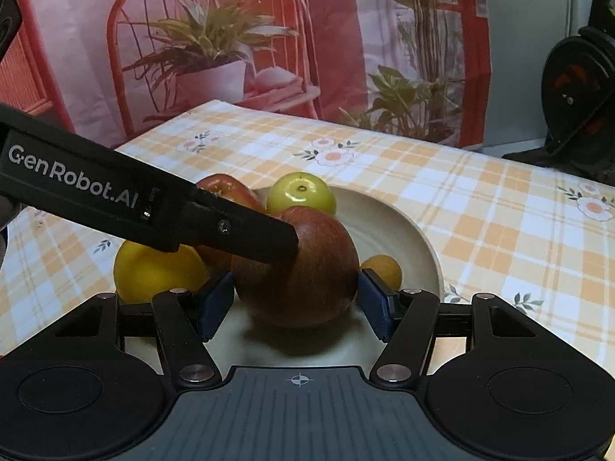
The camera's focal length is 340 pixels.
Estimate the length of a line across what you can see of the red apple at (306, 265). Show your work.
Physical span ≈ 5.4 cm
Edge pixels: (238, 295), (354, 245)
Span in pixels = √((354 − 238)² + (295 − 245)²) = 126 px
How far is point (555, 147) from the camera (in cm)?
99.7
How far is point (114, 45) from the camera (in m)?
0.535
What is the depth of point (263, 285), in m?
0.131
